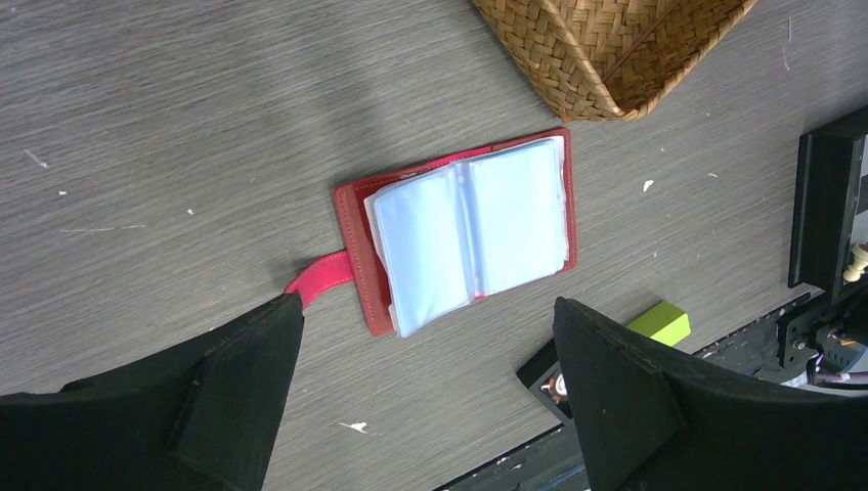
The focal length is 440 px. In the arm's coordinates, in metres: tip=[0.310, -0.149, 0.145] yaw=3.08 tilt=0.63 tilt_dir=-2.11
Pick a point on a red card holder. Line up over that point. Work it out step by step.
Red card holder: at (351, 265)
Where the gripper would land: (365, 221)
Gap right in the picture ≈ -0.006 m
Gap up in the picture ≈ -0.033 m
Picture right, in the arm's axes = (cos(yaw), sin(yaw)) = (cos(3.08), sin(3.08)) = (-0.998, 0.062)
Picture up, in the arm's axes = (-sin(yaw), cos(yaw)) = (-0.062, -0.998)
Move = gap right * picture right + gap up * picture up = -0.006 * (-0.998, 0.062) + (-0.033) * (-0.062, -0.998) = (0.008, 0.033) m
Goal = tip + move = (0.310, -0.149) + (0.008, 0.033) = (0.318, -0.116) m
Length of the move = sqrt(0.008^2 + 0.033^2) = 0.034 m
Already lined up (within 0.02 m)? 0.034 >= 0.02, so no
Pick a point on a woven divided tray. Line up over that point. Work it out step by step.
Woven divided tray: at (604, 53)
Where the gripper would land: (365, 221)
Gap right in the picture ≈ 0.160 m
Gap up in the picture ≈ 0.093 m
Picture right, in the arm's axes = (cos(yaw), sin(yaw)) = (cos(3.08), sin(3.08)) = (-0.998, 0.062)
Picture up, in the arm's axes = (-sin(yaw), cos(yaw)) = (-0.062, -0.998)
Move = gap right * picture right + gap up * picture up = 0.160 * (-0.998, 0.062) + 0.093 * (-0.062, -0.998) = (-0.165, -0.083) m
Goal = tip + move = (0.310, -0.149) + (-0.165, -0.083) = (0.145, -0.232) m
Length of the move = sqrt((-0.165)^2 + (-0.083)^2) = 0.185 m
Already lined up (within 0.02 m)? 0.185 >= 0.02, so no
